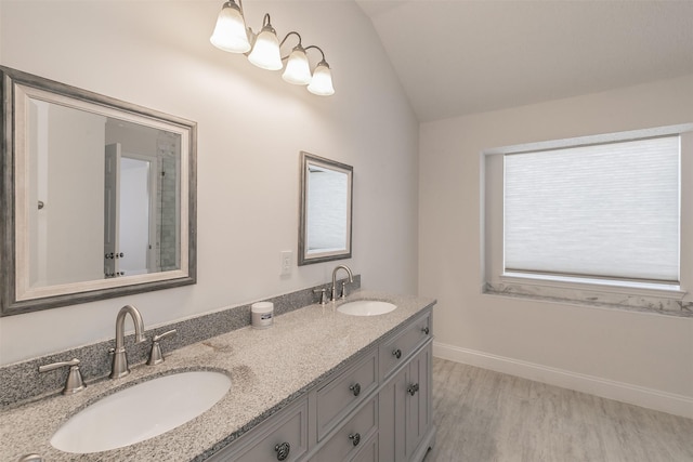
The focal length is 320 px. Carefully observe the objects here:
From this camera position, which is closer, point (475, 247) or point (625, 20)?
point (625, 20)

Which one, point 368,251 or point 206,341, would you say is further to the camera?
point 368,251

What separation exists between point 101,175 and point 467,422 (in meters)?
2.36

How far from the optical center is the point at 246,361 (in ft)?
3.30

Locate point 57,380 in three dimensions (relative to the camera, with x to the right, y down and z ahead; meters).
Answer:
(-0.75, 0.39, 0.83)

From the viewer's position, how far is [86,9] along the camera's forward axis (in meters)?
0.92

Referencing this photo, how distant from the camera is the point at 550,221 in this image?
107 inches

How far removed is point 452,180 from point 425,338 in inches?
66.0

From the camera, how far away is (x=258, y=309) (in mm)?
1362

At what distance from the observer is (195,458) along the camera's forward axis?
1.97 feet

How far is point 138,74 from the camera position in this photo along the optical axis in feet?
3.39

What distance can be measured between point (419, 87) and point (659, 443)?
2.88m

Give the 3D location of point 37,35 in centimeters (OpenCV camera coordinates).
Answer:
(-81, -51, 84)

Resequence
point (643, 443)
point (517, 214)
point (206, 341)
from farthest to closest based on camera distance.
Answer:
point (517, 214) → point (643, 443) → point (206, 341)

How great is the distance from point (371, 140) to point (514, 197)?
148cm

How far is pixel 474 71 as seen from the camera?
8.04 ft

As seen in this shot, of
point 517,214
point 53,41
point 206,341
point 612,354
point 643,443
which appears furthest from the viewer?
point 517,214

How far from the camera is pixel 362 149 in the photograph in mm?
2217

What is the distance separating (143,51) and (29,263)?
72 cm

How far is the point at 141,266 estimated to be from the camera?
1.05 metres

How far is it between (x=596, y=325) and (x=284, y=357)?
8.27ft

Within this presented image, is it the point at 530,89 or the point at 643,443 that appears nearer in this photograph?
the point at 643,443

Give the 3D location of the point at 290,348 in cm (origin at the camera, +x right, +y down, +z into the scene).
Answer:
(-19, 41, 112)
